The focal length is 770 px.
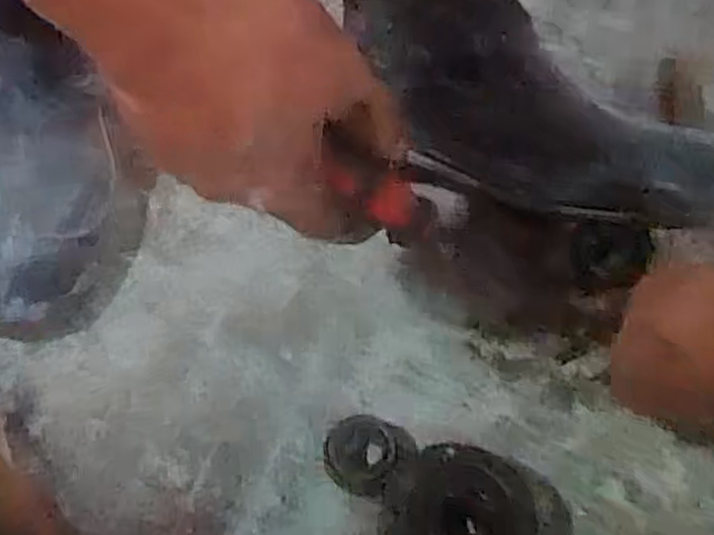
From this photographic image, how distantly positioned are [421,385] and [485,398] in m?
0.034

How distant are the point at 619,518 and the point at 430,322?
0.137 m

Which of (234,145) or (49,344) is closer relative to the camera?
(234,145)

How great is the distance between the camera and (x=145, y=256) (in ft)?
1.476

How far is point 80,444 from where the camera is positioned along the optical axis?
375 millimetres

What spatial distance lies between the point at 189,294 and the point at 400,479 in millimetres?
164

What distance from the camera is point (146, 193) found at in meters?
0.478

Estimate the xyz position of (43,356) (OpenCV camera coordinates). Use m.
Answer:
(-0.168, 0.048, 0.405)

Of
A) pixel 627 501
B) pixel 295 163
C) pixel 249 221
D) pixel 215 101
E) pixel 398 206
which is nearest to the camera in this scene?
pixel 215 101

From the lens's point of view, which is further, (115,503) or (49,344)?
(49,344)

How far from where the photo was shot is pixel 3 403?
385 millimetres

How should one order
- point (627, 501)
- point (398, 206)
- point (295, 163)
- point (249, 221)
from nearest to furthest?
1. point (295, 163)
2. point (398, 206)
3. point (627, 501)
4. point (249, 221)

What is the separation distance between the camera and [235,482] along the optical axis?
0.367m

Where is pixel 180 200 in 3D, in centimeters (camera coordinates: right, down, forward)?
(-11.0, -4.1, 47.1)

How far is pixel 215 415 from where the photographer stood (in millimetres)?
387

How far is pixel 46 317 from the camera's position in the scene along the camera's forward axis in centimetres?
40.1

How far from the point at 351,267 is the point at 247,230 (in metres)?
0.067

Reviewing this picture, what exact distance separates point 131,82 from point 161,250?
225 mm

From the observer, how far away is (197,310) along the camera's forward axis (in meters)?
0.426

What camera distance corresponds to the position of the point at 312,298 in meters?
0.435

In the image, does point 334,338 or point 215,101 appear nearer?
point 215,101

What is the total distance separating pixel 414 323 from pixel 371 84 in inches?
6.98

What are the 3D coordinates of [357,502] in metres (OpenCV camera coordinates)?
(0.000, 0.110, 0.358)
